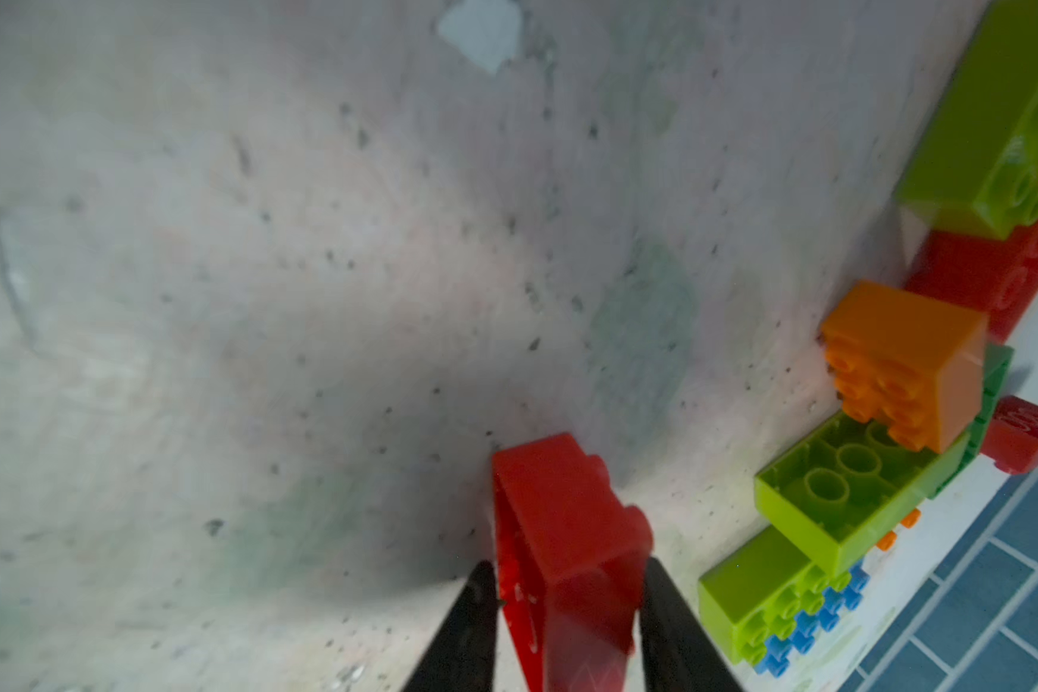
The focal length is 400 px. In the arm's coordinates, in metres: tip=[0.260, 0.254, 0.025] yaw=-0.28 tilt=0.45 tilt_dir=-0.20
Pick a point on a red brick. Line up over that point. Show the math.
Red brick: at (569, 521)
Where the gripper would land: (560, 575)
Offset right in the image: about -0.003 m
Offset up in the image: about 0.027 m
Image right, in the arm's axes = (cos(yaw), sin(yaw)) = (cos(-0.28), sin(-0.28)) = (0.961, -0.276)
Image up, in the arm's axes = (-sin(yaw), cos(yaw)) = (0.276, 0.961)
Move = offset right * image right + offset up * image up = -0.003 * (0.961, -0.276) + 0.027 * (0.276, 0.961) = (0.005, 0.027) m
New position = tip + move = (0.260, 0.254) + (0.005, 0.027) = (0.265, 0.281) m
Distance to move = sqrt(0.005^2 + 0.027^2) = 0.027 m
Lined up to begin with (within 0.02 m)? 0.027 >= 0.02, so no
